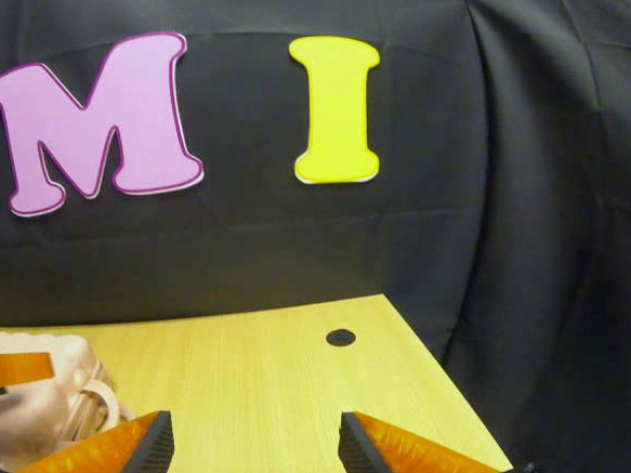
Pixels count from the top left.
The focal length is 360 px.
What's the depth of the point at (436,376) in this frame? (in cm) Format: JSON Answer: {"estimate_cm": 49.5}
Which is the far one, the point at (207,87) or the point at (210,329)? Format: JSON Answer: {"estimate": "point at (210,329)"}
Work out how far the point at (69,139) is from the camera's viewpoint. (in cm) Format: JSON Answer: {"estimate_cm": 42.8}
Tell me the distance between the point at (186,129) and the point at (210,329). (in cm) Format: JSON Answer: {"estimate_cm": 43.6}
